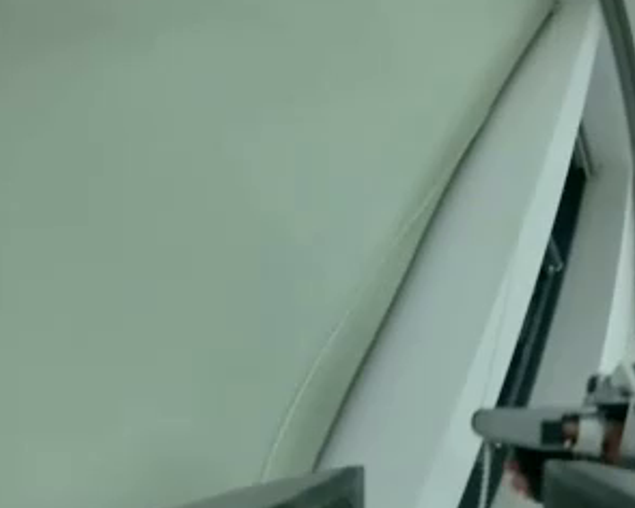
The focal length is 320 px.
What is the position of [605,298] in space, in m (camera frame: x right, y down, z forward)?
(1.002, 0.126, 0.831)

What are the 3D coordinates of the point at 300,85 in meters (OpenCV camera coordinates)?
(-0.026, -0.176, 0.344)

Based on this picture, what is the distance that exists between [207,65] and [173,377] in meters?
0.27

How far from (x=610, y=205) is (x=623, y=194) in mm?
91

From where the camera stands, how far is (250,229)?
12.39 inches

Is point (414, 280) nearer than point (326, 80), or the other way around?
point (326, 80)

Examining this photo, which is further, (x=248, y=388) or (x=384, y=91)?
(x=384, y=91)

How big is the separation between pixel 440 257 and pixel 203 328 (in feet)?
1.07

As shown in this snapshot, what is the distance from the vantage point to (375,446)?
33.5cm

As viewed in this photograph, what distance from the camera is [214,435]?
10.98 inches

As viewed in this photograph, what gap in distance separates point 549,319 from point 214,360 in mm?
1151

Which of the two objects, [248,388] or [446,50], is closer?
[248,388]

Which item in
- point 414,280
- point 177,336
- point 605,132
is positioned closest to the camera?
point 177,336

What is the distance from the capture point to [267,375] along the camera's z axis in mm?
315

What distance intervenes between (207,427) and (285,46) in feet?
1.22

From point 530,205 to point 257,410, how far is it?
0.43m

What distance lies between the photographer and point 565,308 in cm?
93.7

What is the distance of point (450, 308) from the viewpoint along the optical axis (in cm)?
37.8

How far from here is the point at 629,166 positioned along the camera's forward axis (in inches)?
41.37

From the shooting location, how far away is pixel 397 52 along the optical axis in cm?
41.9

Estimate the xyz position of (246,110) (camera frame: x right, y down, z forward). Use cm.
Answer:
(-7.0, -13.2, 31.4)

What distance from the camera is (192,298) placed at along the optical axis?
283 millimetres

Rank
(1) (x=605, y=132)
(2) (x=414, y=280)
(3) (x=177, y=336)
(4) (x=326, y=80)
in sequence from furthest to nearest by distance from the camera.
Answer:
(1) (x=605, y=132)
(2) (x=414, y=280)
(4) (x=326, y=80)
(3) (x=177, y=336)
